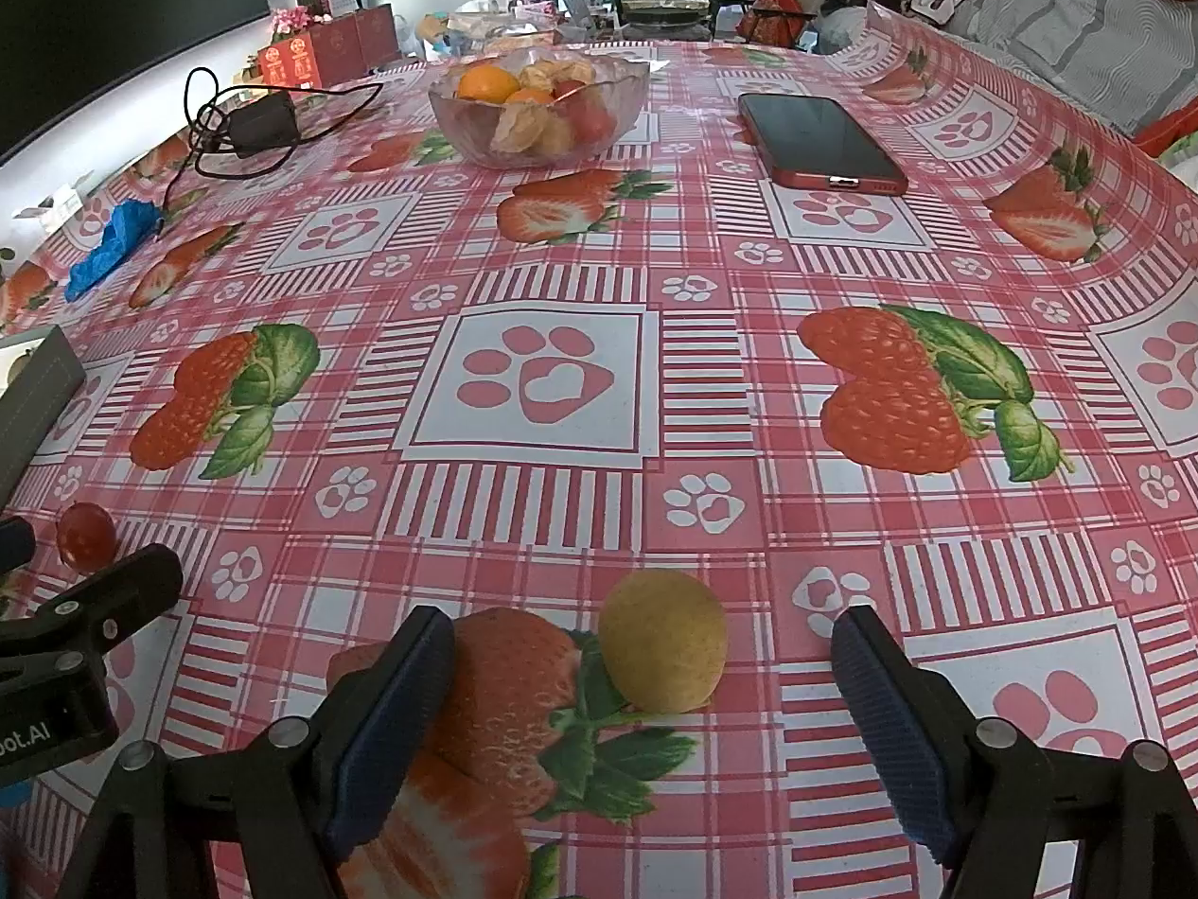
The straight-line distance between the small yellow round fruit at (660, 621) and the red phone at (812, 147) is 0.29 m.
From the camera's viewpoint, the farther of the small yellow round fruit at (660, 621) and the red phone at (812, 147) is the red phone.
